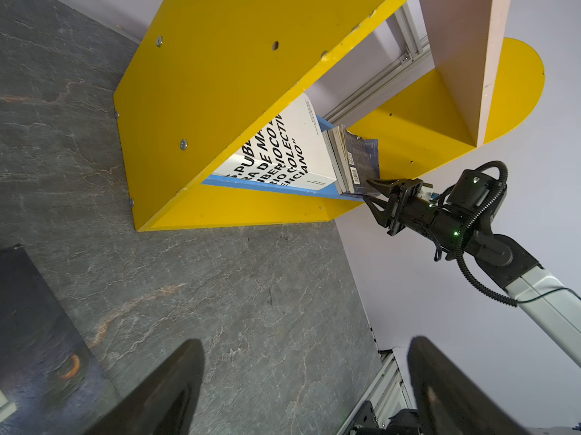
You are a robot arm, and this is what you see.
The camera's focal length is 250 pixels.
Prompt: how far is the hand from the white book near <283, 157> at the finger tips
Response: 9.4 inches.

